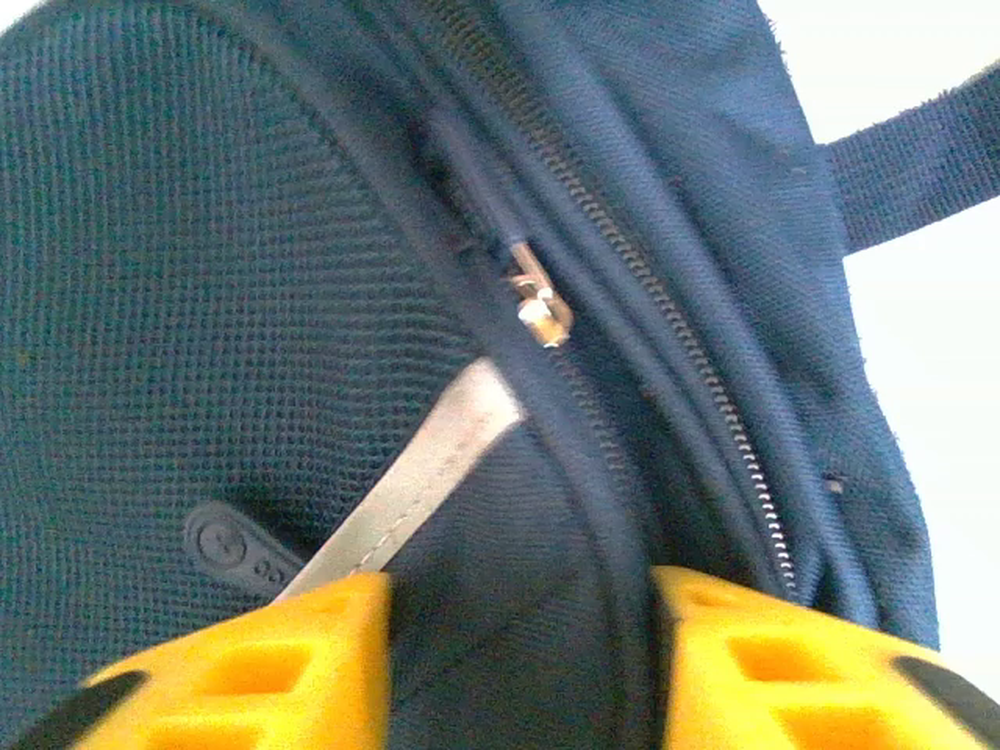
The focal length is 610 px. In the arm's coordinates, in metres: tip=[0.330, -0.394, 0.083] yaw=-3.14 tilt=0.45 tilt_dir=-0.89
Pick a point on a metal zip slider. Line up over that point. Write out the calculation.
Metal zip slider: pixel (539, 305)
Spot straight below the gripper: (517, 598)
Gap right in the picture ≈ 0.005 m
Gap up in the picture ≈ 0.045 m
Picture right, in the arm's axes = (cos(yaw), sin(yaw)) = (cos(-3.14), sin(-3.14)) = (-1.000, -0.002)
Picture up, in the arm's axes = (-sin(yaw), cos(yaw)) = (0.002, -1.000)
Move = gap right × picture right + gap up × picture up = 0.005 × (-1.000, -0.002) + 0.045 × (0.002, -1.000) = (-0.005, -0.045) m
New position = tip + move = (0.330, -0.394) + (-0.005, -0.045) = (0.325, -0.439) m
Distance to move = √((-0.005)² + (-0.045)²) = 0.045 m
Lined up before the move (within 0.02 m)? 0.045 ≥ 0.02, so no
